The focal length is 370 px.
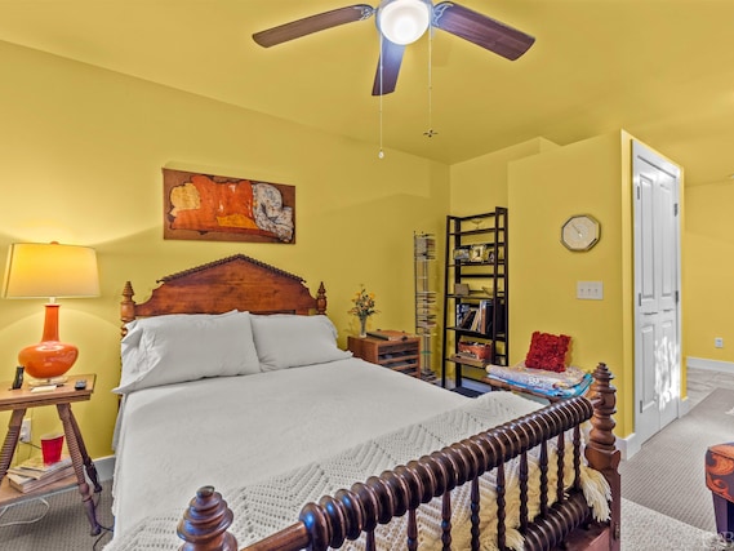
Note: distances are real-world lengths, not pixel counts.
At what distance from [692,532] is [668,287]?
2.02m

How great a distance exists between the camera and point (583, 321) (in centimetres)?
289

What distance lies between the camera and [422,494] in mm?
807

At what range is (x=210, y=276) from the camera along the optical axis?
106 inches

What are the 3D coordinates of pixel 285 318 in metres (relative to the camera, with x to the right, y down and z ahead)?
(-0.59, 0.31, 2.68)

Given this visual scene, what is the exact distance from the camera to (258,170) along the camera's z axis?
2.97m

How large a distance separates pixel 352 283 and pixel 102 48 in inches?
94.6

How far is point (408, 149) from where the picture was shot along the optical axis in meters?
3.82

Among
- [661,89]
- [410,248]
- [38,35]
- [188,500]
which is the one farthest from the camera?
[410,248]

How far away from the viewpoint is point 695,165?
427 cm

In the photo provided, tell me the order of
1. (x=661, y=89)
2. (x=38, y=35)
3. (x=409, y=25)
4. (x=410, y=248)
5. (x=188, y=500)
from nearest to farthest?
(x=188, y=500)
(x=409, y=25)
(x=38, y=35)
(x=661, y=89)
(x=410, y=248)

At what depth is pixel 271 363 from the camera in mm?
2381

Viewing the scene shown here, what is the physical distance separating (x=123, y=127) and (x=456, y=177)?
127 inches

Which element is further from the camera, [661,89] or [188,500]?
[661,89]

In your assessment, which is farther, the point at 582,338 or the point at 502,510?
the point at 582,338

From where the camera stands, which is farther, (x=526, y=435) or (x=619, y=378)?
(x=619, y=378)

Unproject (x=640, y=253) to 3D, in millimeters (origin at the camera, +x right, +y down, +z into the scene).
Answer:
(2043, -165, 2822)

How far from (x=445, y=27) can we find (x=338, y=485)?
1758 mm

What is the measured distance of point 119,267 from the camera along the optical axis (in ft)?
7.91

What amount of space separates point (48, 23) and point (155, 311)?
169cm

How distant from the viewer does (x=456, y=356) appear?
12.5 feet

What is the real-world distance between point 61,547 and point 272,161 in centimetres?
268

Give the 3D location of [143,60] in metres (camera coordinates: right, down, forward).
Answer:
(-1.37, -1.32, 2.26)
